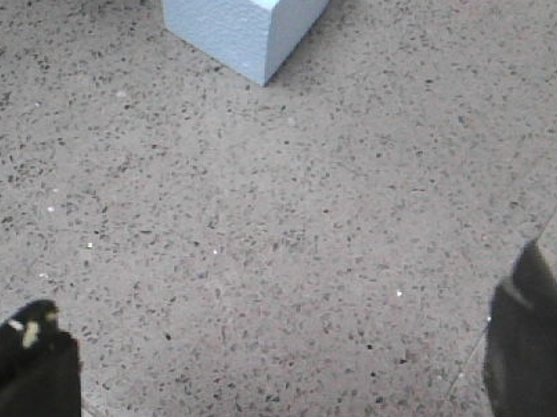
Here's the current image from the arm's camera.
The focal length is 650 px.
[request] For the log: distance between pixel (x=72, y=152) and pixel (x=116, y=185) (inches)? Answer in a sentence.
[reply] Taking depth into account, pixel (x=72, y=152) and pixel (x=116, y=185) are 1.0 in apart.
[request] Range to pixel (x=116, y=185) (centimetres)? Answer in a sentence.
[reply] The depth of pixel (x=116, y=185) is 28.7 cm.
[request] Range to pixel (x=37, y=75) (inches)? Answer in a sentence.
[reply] Pixel (x=37, y=75) is at a depth of 11.9 in.
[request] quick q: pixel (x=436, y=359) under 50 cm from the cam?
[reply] yes
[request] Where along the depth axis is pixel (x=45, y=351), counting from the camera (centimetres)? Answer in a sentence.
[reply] From where the picture was taken, pixel (x=45, y=351) is about 10.3 cm away.
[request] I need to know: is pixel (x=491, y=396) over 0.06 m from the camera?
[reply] yes
